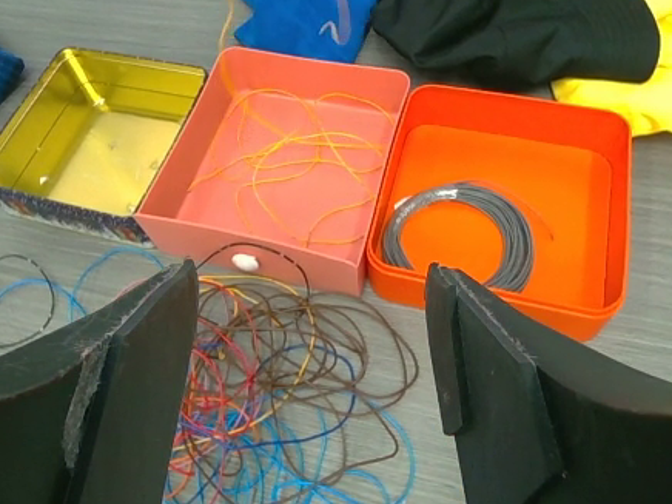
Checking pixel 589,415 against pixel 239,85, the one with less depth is pixel 589,415.
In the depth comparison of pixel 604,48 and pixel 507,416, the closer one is pixel 507,416.
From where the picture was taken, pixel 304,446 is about 445 millimetres away.
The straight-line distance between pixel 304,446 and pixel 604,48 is 423 millimetres.
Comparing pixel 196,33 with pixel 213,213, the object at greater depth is pixel 196,33.
